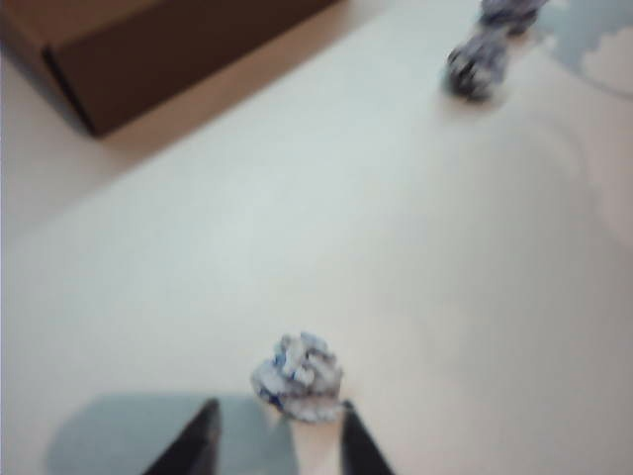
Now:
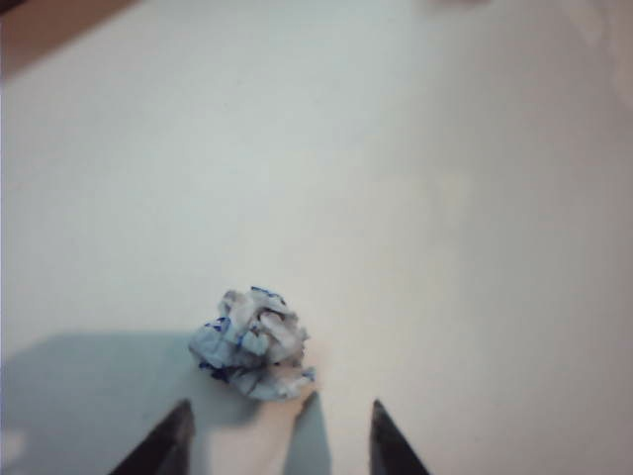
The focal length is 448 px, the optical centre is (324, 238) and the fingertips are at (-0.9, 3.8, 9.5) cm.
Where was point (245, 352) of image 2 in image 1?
[296, 382]
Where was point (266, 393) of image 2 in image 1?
[310, 416]
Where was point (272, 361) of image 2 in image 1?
[316, 391]
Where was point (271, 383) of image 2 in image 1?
[314, 408]
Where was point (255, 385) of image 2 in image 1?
[302, 409]
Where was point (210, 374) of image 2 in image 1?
[267, 400]
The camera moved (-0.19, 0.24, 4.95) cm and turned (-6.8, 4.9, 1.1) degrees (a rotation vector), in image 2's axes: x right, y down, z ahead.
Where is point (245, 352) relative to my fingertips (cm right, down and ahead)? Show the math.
Same point in image 1: (296, 382)
Lens distortion: small
Without the rotation = (296, 382) rotated by (6.8, -4.9, -1.1) degrees = (261, 327)
Disparity in y = 327 − 352 = -25 px
Pixels from centre = 327 − 238 = 89 px
Depth = (focal length × move down − pixels from centre × move ahead) / disparity = (448 × 0.24 − 89 × 4.95) / (-25) = (107.52 − 440.55) / (-25) = -333.03 / (-25) = 13.3 cm
Right of the camera = (x − centre x) × depth / focal length = (245 − 324) × 13.3 / 448 = -2.3 cm
Down from the camera = (y − centre y) × depth / focal length = (352 − 238) × 13.3 / 448 = 3.4 cm
From the fingertips = (right, down, depth) − fingertips = (-2.3, 3.4, 13.3) − (-0.9, 3.8, 9.5) = (-1.4, -0.4, 3.8) cm
If I closed now, would that point be between the fingertips? no
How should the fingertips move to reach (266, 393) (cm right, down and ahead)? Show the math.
Same point in image 1: (310, 416)
Lens distortion: small
Without the rotation = (310, 416) rotated by (6.8, -4.9, -1.1) degrees = (276, 358)
Disparity in y = 358 − 393 = -35 px
Pixels from centre = 358 − 238 = 120 px
Depth = (focal length × move down − pixels from centre × move ahead) / disparity = (448 × 0.24 − 120 × 4.95) / (-35) = (107.52 − 594) / (-35) = -486.48 / (-35) = 13.9 cm
Right of the camera = (x − centre x) × depth / focal length = (266 − 324) × 13.9 / 448 = -1.8 cm
Down from the camera = (y − centre y) × depth / focal length = (393 − 238) × 13.9 / 448 = 4.8 cm
From the fingertips = (right, down, depth) − fingertips = (-1.8, 4.8, 13.9) − (-0.9, 3.8, 9.5) = (-0.9, 1.0, 4.4) cm
If I closed now, would that point be between the fingertips? no
